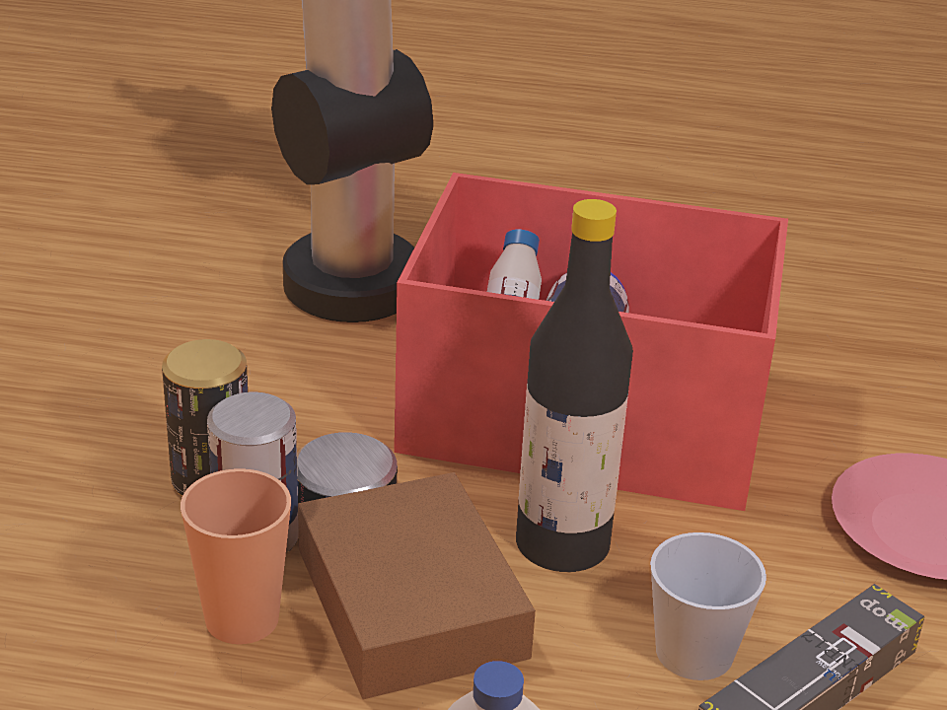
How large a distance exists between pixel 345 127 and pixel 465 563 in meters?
0.448

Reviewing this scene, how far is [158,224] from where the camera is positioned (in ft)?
5.450

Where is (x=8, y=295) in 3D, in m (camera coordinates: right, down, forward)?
(-0.453, -0.058, 1.532)

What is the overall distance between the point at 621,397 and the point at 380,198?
422mm

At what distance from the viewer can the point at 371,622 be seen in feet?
3.621

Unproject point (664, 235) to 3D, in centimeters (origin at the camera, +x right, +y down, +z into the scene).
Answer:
(17.0, -10.7, 139.9)

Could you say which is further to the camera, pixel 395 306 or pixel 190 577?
pixel 395 306

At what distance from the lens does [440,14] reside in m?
2.186

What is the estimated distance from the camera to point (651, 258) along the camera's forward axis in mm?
1415

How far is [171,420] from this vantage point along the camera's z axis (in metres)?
1.245

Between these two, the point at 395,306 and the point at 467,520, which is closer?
the point at 467,520

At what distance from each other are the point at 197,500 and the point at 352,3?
488 millimetres

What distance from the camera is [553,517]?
1.202m

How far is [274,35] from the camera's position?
6.890 ft

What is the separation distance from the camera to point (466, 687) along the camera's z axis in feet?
3.683

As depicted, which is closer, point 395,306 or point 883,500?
point 883,500

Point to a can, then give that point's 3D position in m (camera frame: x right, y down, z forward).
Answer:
(343, 465), at (-0.105, 0.090, 1.273)

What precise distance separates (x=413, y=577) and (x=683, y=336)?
283 mm
